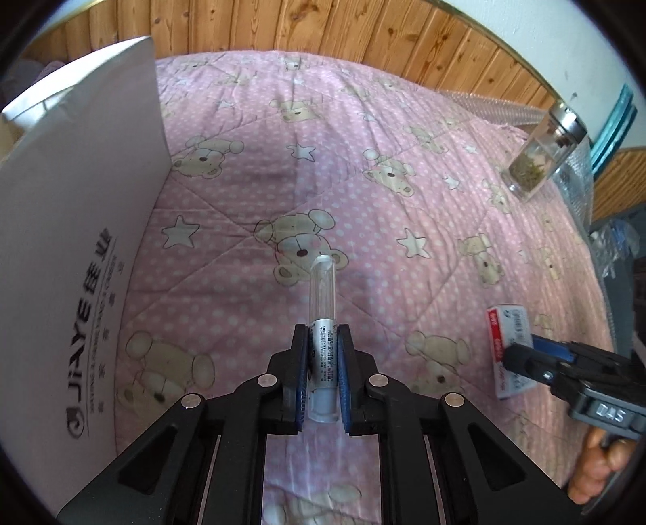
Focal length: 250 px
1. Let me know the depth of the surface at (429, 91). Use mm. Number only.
409
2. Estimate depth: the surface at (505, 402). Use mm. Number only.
144
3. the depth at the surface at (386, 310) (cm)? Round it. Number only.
16
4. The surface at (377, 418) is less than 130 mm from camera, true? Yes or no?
Yes.
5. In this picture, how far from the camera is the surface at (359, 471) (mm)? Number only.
110
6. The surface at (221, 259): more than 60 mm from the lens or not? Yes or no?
Yes.
